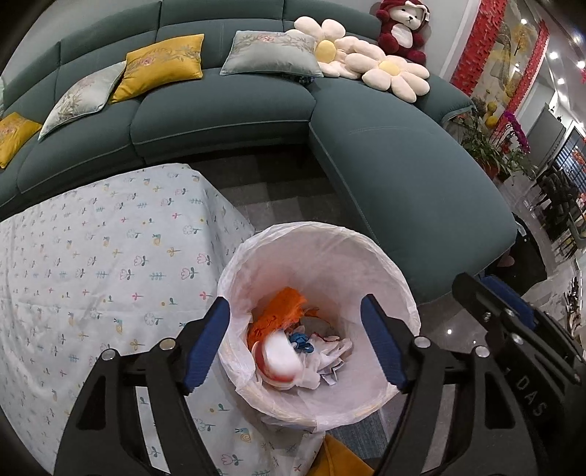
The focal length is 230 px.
Can you measure the spot at (437, 267) to the lined trash bin at (319, 278) (cm)? No need to be exact. Digits only. Answer: 28
From the spot at (422, 235), how far is the spot at (206, 183) (cm)? No need to be exact. Digits only. Answer: 47
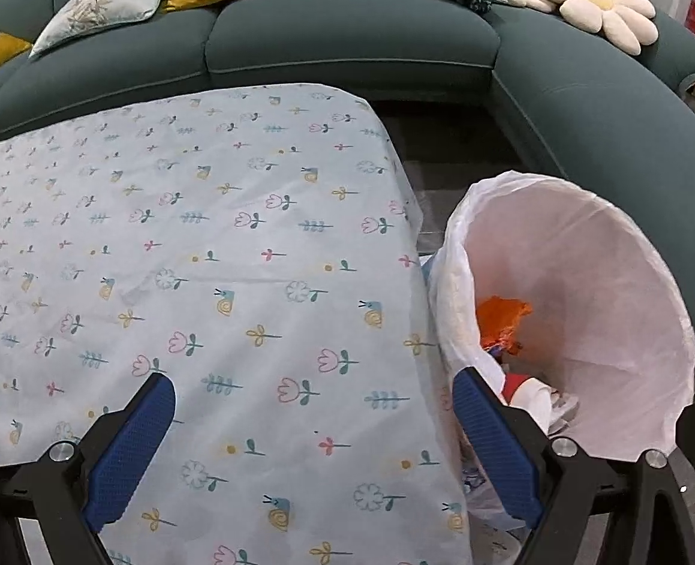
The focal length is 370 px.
Can you measure the spot at (505, 469) to the spot at (517, 186) (cm)? No need to be exact. Digits only. Answer: 25
From the spot at (510, 543), how far is the flowered tablecloth at (190, 251) (cm)? No need to be exact. Digits only. Answer: 38
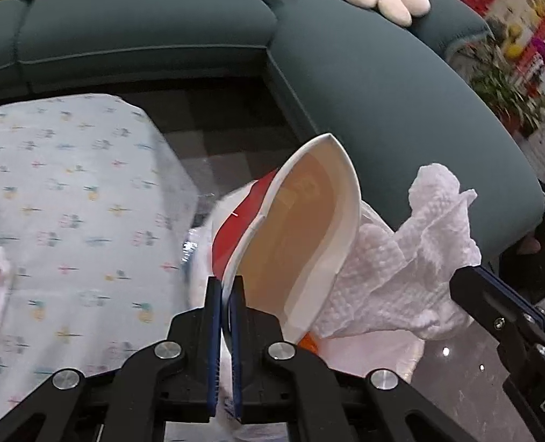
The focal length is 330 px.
Can you measure the bench at (73, 184) to the spot at (59, 220) (cm)? No need to be exact. Digits only. Answer: 5
From the spot at (111, 186), how far is the spot at (310, 437) (cm)? No need to be exact. Digits only. Answer: 32
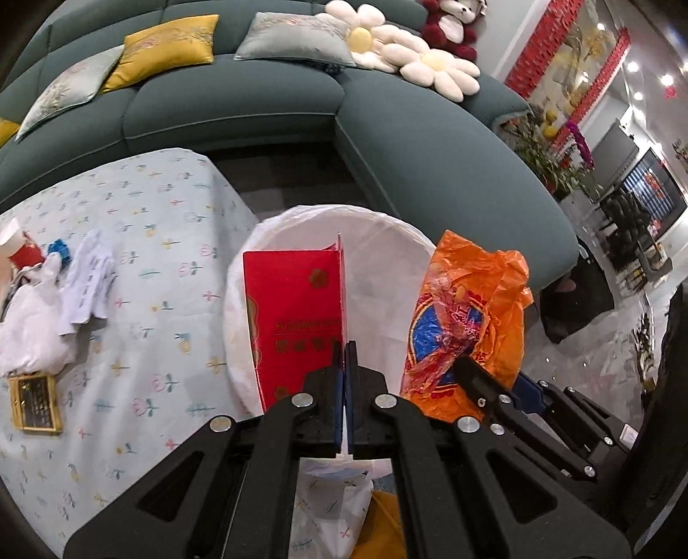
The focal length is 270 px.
Can you measure the spot at (344, 176) to the counter at (164, 241) (cm)? No need to be exact. Digits only. Answer: 93
From the red folded card at (297, 331), how far is the spot at (240, 239) (cm)? No need to be exact. Digits only. Answer: 30
